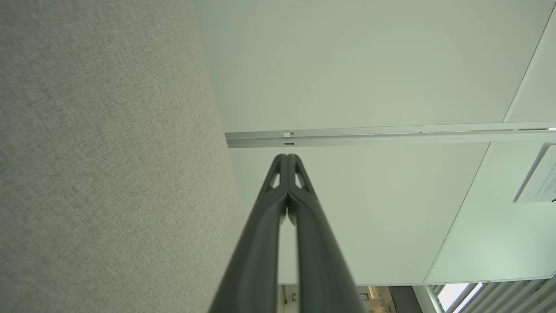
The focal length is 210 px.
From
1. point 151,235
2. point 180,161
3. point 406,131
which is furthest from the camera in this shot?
point 406,131

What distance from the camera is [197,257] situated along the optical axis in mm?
283

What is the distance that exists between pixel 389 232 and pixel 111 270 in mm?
1085

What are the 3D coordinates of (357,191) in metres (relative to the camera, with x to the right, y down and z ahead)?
(0.331, 0.175, 0.873)

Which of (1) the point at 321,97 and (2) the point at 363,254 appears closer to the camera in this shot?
(1) the point at 321,97

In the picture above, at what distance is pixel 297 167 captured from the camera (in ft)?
0.31

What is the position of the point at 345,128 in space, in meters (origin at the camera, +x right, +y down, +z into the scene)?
(0.235, -0.073, 0.734)

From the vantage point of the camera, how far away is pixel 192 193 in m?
0.27

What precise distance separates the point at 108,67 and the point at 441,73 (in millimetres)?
793

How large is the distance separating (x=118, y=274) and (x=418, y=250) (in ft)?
4.12

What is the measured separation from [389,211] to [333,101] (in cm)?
57.6

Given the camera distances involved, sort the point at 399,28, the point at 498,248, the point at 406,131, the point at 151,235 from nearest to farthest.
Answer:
the point at 151,235
the point at 399,28
the point at 406,131
the point at 498,248

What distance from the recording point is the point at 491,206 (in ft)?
2.77

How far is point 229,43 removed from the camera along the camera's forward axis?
2.022ft

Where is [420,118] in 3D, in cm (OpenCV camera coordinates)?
(47.7, -10.3, 69.6)

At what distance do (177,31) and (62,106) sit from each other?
16.6 centimetres

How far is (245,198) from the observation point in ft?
3.10

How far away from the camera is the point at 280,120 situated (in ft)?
2.41

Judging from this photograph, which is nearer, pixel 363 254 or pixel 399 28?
pixel 399 28

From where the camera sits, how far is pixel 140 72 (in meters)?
0.19

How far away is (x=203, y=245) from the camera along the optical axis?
0.30m

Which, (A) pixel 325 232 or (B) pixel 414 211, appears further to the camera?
(B) pixel 414 211

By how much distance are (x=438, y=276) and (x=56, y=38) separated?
1608 millimetres
